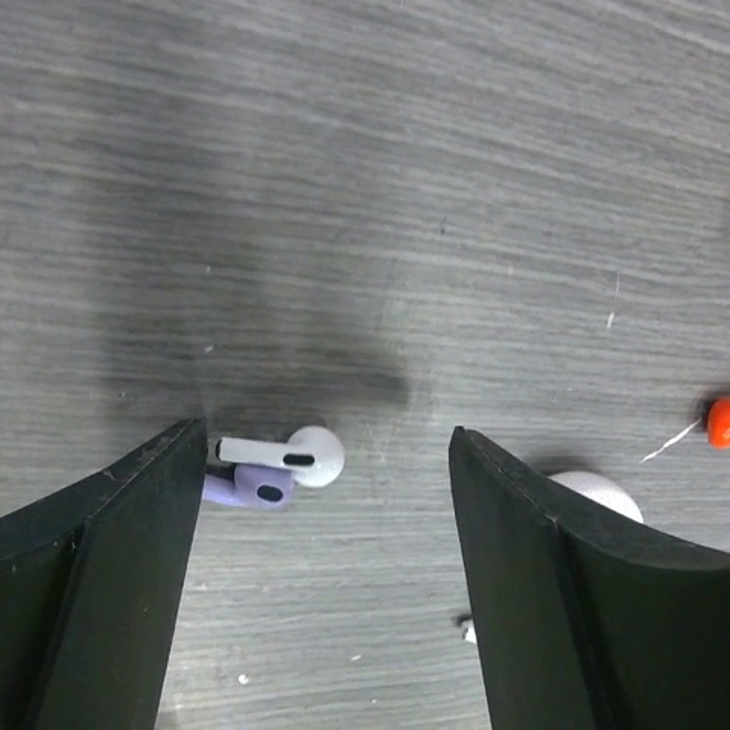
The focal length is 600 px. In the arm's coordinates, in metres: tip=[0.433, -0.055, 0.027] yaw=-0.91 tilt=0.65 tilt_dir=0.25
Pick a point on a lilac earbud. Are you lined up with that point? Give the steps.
Lilac earbud: at (263, 487)
Where the gripper would land if it went straight down: (321, 430)
Error right in the picture ≈ -0.016 m
Error up in the picture ≈ -0.011 m
Picture right, in the arm's axes = (cos(yaw), sin(yaw)) = (cos(-0.91), sin(-0.91)) = (0.614, -0.790)
Picture up, in the arm's axes = (-sin(yaw), cos(yaw)) = (0.790, 0.614)
Move = error right * picture right + error up * picture up = -0.016 * (0.614, -0.790) + (-0.011) * (0.790, 0.614) = (-0.019, 0.006) m
Goal = tip + move = (0.433, -0.055) + (-0.019, 0.006) = (0.414, -0.049) m
Distance to move = sqrt((-0.019)^2 + 0.006^2) = 0.01992 m
Lined up (within 0.02 m)? 0.01992 < 0.02, so yes
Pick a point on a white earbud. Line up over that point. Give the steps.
White earbud: at (314, 455)
Where the gripper would land if it went straight down: (321, 430)
Error right in the picture ≈ -0.004 m
Error up in the picture ≈ -0.005 m
Picture right, in the arm's axes = (cos(yaw), sin(yaw)) = (cos(-0.91), sin(-0.91)) = (0.614, -0.790)
Picture up, in the arm's axes = (-sin(yaw), cos(yaw)) = (0.790, 0.614)
Move = error right * picture right + error up * picture up = -0.004 * (0.614, -0.790) + (-0.005) * (0.790, 0.614) = (-0.006, 0.000) m
Goal = tip + move = (0.433, -0.055) + (-0.006, 0.000) = (0.427, -0.055) m
Distance to move = sqrt((-0.006)^2 + 0.000^2) = 0.006 m
Already lined up (within 0.02 m)? 0.006 < 0.02, so yes
